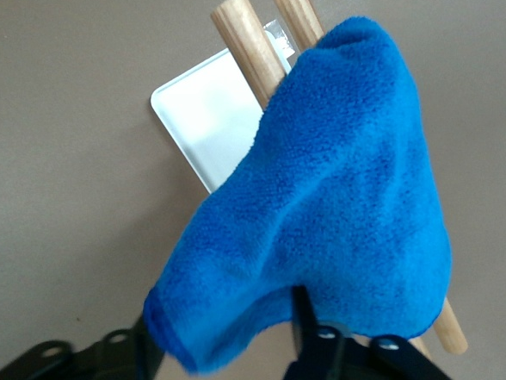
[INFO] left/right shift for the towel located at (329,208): 38 mm to the right
